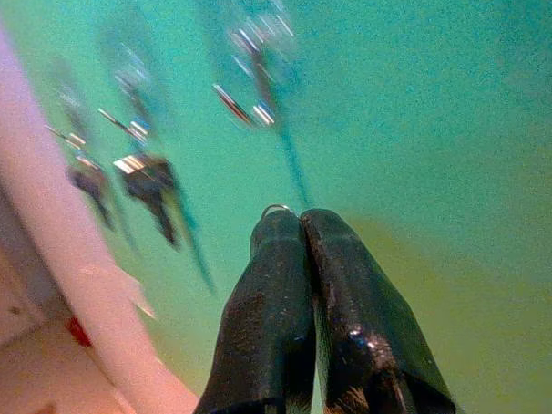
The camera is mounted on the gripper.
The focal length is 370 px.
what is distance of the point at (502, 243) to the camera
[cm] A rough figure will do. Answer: ~9cm
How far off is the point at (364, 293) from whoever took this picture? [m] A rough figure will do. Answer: ~0.07m
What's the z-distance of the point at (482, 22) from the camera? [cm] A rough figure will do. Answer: ~7cm
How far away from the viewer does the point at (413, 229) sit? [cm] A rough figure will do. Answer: ~10cm
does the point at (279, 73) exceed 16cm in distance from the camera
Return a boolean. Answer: false
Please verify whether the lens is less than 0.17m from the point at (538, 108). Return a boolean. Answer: true
